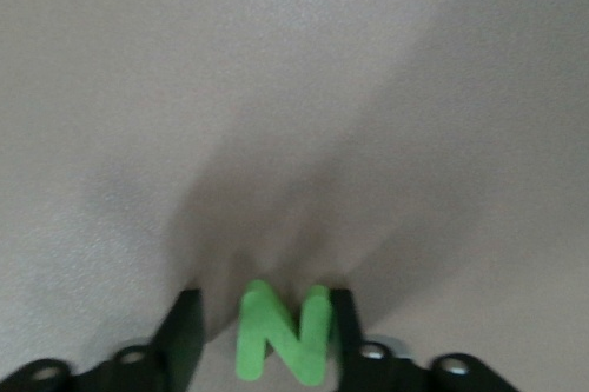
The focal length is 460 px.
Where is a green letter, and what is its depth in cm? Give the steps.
Pixel: (264, 316)
Endpoints: (239, 328), (327, 337)
Size in pixels = sqrt((327 - 239)^2 + (337 - 328)^2) = 88 px
Real size: about 2.8 cm
Depth = focal length * real size / size in pixels = 460 * 2.8 / 88 = 14.6 cm
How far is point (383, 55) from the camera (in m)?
0.144
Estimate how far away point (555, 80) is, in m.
0.145
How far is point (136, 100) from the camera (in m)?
0.147
